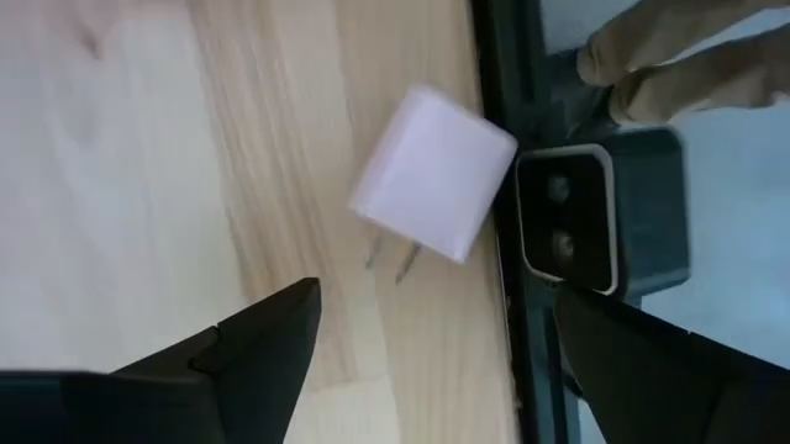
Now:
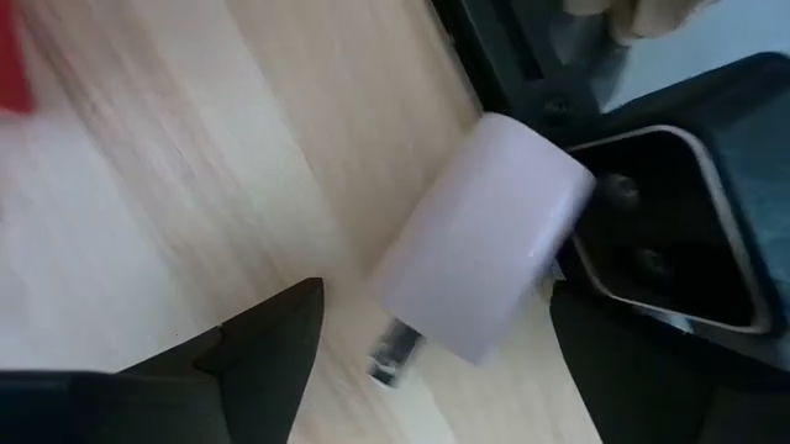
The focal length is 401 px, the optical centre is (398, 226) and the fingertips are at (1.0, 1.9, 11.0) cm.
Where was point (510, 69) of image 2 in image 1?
[514, 89]
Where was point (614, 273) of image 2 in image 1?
[539, 254]
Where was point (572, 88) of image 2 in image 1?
[552, 119]
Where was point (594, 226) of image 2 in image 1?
[533, 208]
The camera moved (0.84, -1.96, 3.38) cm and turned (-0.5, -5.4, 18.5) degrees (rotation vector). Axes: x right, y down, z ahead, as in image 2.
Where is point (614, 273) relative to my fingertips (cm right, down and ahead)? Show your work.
Same point in image 1: (539, 254)
Lens distortion: small
With the camera's turn undone = (539, 254) rotated by (0.5, 5.4, -18.5) degrees = (584, 197)
Disparity in y = 197 - 273 = -76 px
Pixels from centre = 197 - 226 = -29 px
Depth = (focal length * move down - pixels from centre * move ahead) / disparity = (401 * (-1.96) - (-29) * 3.38) / (-76) = (-785.96 - (-98.02)) / (-76) = -687.94 / (-76) = 9.1 cm
Right of the camera = (x - centre x) * depth / focal length = (614 - 398) * 9.1 / 401 = 4.9 cm
Down from the camera = (y - centre y) * depth / focal length = (273 - 226) * 9.1 / 401 = 1.1 cm
From the fingertips = (right, down, depth) - fingertips = (4.9, 1.1, 9.1) - (1.0, 1.9, 11.0) = (3.9, -0.8, -1.9) cm
Is that point where the fingertips would close? maybe
